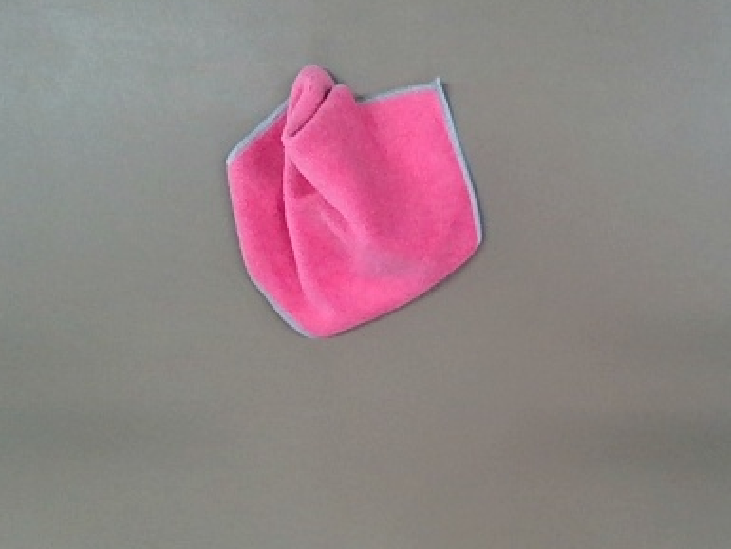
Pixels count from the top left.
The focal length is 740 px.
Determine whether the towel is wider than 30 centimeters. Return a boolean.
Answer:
False
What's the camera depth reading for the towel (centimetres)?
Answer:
50.5 centimeters
